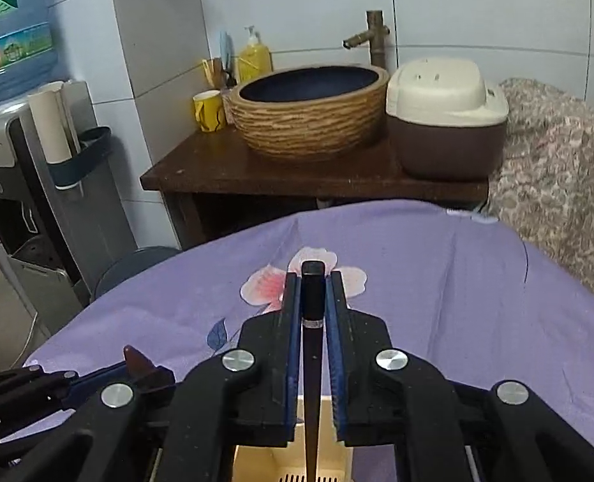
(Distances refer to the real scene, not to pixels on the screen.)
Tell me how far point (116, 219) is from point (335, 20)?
86.6 cm

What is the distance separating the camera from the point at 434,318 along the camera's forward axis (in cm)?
44.0

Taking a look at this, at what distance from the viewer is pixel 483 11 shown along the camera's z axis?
2.781 ft

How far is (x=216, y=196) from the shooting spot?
1.011 metres

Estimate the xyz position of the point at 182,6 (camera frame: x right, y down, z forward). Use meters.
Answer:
(-0.345, -0.672, 0.963)

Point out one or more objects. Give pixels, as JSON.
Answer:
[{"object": "black chopstick", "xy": [312, 386]}]

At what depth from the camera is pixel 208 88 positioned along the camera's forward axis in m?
1.153

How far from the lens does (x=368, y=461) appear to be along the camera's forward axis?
0.321 metres

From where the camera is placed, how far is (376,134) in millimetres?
872

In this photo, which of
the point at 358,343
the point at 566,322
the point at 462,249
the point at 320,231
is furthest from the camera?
the point at 320,231

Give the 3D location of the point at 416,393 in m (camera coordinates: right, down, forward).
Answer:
(0.023, 0.031, 0.070)

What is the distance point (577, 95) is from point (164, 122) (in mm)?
1215

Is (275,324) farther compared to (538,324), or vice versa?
(538,324)

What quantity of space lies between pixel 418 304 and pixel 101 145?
80.1 cm

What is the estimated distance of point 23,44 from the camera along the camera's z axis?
66.5 cm

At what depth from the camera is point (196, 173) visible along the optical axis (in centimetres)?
89.0

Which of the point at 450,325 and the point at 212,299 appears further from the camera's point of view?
the point at 212,299

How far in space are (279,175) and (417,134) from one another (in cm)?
30.3
